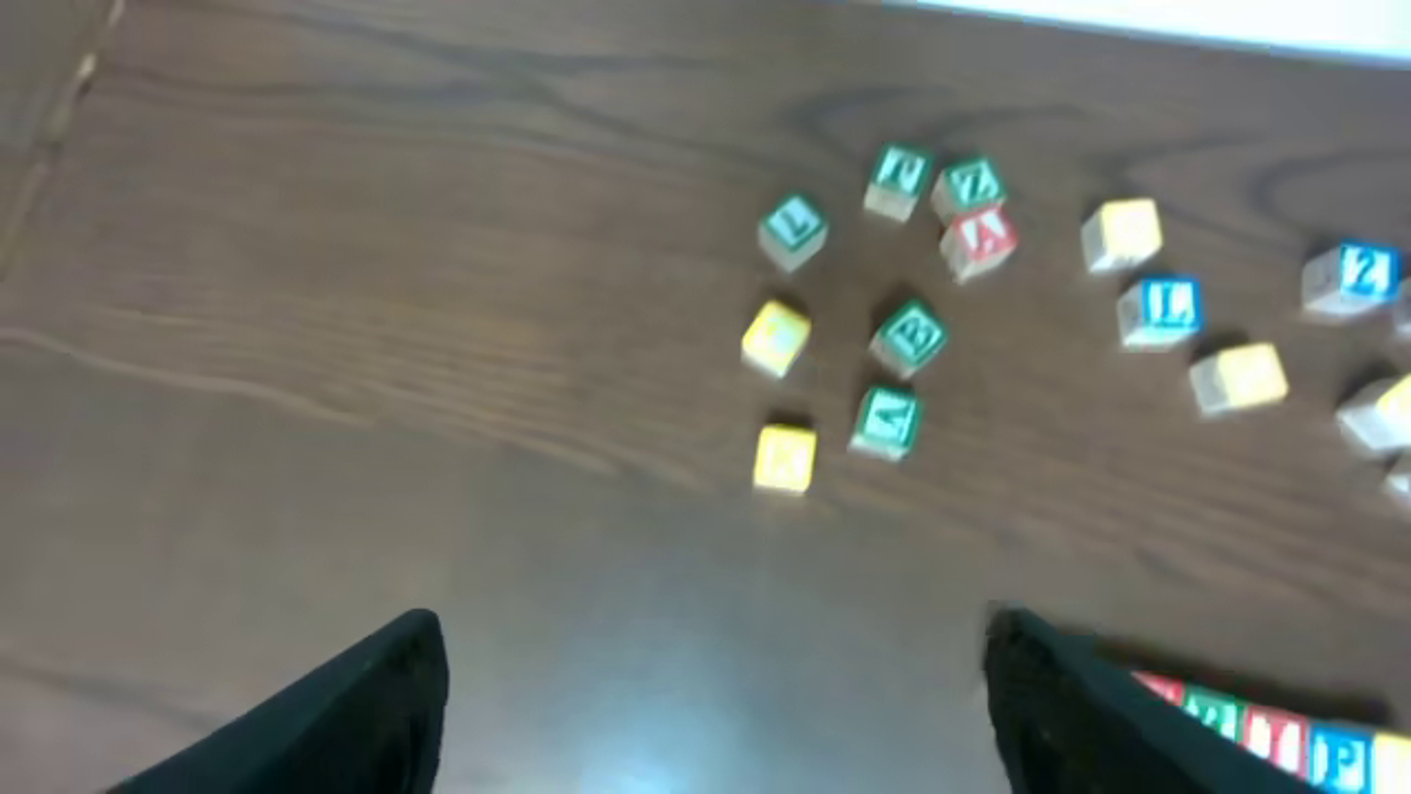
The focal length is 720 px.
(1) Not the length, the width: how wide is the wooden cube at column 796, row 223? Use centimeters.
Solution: About 3.9 centimeters.
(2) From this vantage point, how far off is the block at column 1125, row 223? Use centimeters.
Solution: About 41.3 centimeters.
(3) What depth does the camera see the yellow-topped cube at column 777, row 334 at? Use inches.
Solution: About 16.3 inches.
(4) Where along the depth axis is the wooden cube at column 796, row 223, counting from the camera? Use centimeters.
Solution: About 42.6 centimeters.
